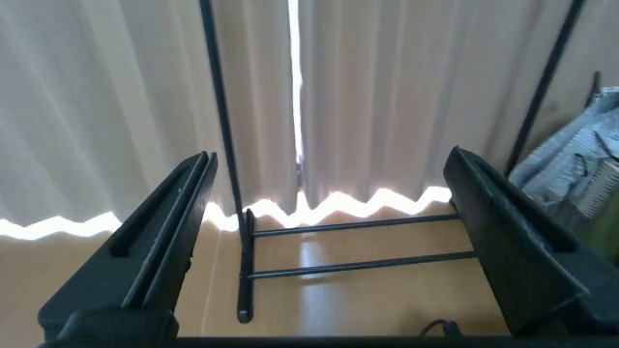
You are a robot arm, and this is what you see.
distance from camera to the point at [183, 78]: 85.8 centimeters.
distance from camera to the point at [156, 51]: 78.6 centimeters.
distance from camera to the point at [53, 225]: 110.4 centimeters.
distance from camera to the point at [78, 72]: 81.4 centimeters.
